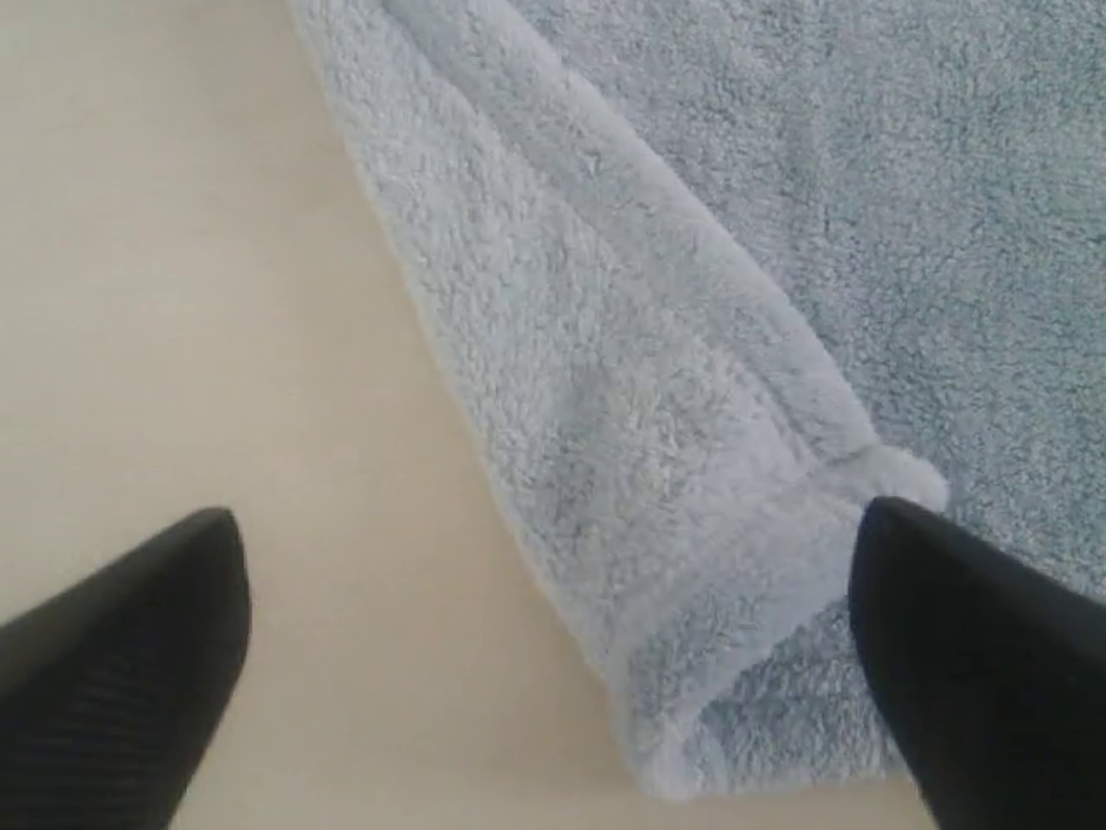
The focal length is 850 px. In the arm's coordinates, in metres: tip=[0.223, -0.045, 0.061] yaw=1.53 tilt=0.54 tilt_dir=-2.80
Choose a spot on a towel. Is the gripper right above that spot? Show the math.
Towel: pixel (685, 457)
Going straight down, the gripper lands at: (628, 563)
Offset right in the image ≈ 0.013 m
Offset up in the image ≈ 0.024 m
Image right, in the arm's axes = (cos(yaw), sin(yaw)) = (cos(1.53), sin(1.53)) = (0.041, 0.999)
Image up, in the arm's axes = (-sin(yaw), cos(yaw)) = (-0.999, 0.041)
Move = offset right · image right + offset up · image up = 0.013 · (0.041, 0.999) + 0.024 · (-0.999, 0.041) = (-0.023, 0.014) m
Goal = tip + move = (0.223, -0.045) + (-0.023, 0.014) = (0.200, -0.031) m
Distance to move = √((-0.023)² + 0.014²) = 0.027 m
Lined up (within 0.02 m)? 0.027 ≥ 0.02, so no
